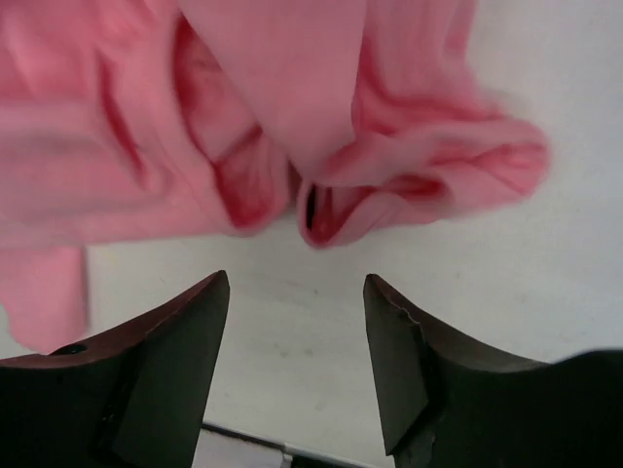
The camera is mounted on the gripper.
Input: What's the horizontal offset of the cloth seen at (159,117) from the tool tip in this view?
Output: Left: 2.1 in.
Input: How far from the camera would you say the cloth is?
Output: 5.7 in.
